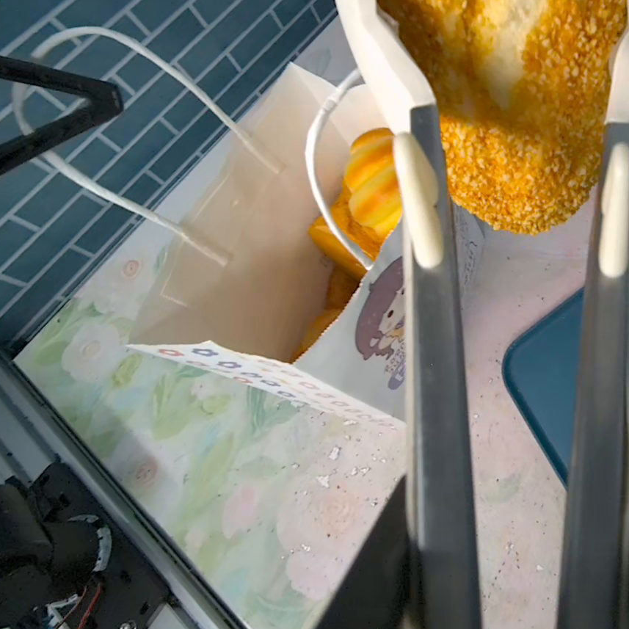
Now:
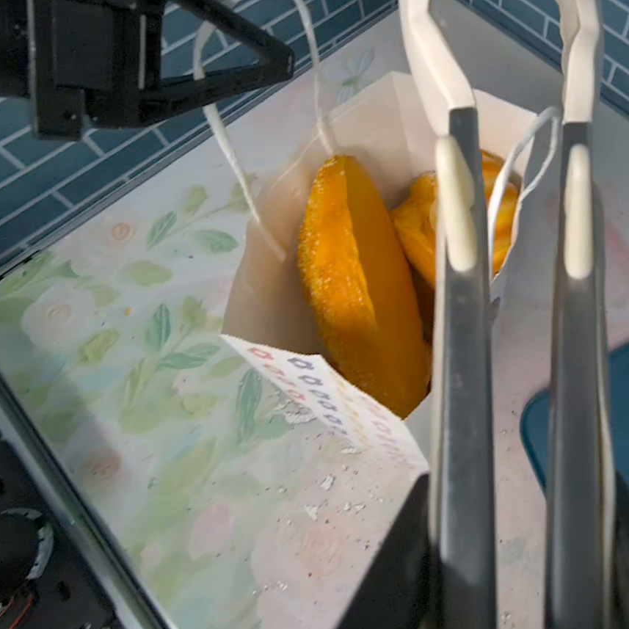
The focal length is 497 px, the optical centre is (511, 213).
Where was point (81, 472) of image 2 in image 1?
[127, 478]
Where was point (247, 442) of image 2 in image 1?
[261, 430]
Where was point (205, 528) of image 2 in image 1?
[235, 510]
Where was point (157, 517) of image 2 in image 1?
[194, 506]
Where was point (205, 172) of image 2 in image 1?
[195, 199]
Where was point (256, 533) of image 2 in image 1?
[279, 507]
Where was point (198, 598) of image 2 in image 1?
[237, 569]
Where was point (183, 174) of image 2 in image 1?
[177, 205]
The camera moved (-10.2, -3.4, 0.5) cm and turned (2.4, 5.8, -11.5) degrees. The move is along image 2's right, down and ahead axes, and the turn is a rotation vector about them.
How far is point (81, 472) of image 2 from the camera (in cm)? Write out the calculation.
Same point in image 1: (127, 478)
Lens distortion: small, but non-square pixels can throw off triangulation
Depth by eye ≈ 46.8 cm
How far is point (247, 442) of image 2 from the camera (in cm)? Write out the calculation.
Same point in image 1: (261, 430)
Lens distortion: small, but non-square pixels can throw off triangulation
Depth by eye ≈ 48.9 cm
